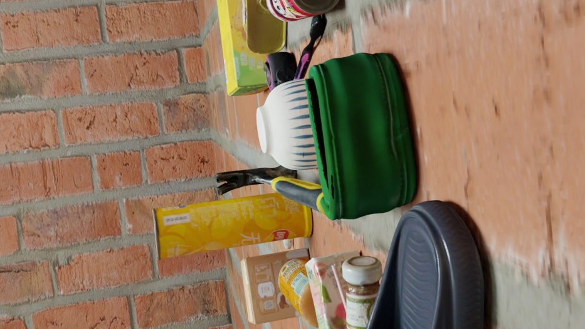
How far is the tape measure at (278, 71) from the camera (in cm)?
80.0
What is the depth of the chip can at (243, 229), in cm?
79.5
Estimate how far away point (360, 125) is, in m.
0.446
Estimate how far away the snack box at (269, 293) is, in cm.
85.0
